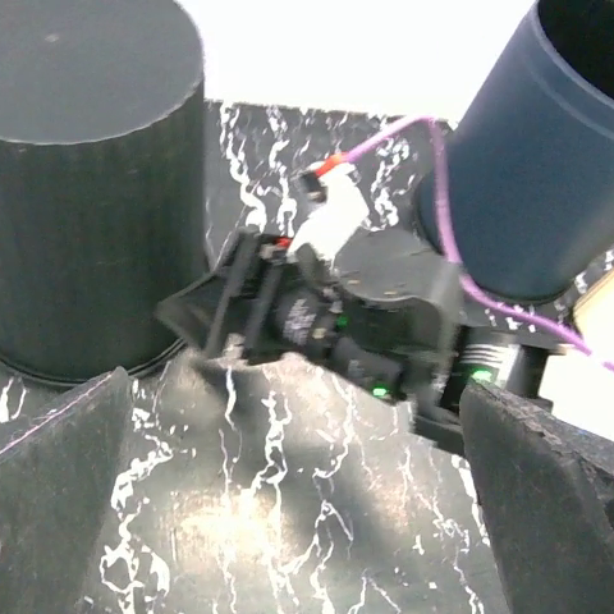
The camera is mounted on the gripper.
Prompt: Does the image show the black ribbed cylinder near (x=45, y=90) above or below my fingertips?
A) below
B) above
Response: B

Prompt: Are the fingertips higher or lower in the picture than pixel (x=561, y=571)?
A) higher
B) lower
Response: A

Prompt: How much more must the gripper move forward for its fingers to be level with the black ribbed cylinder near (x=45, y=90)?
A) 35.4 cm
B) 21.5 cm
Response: B

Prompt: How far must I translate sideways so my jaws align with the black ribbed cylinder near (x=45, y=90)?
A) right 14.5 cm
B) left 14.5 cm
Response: B

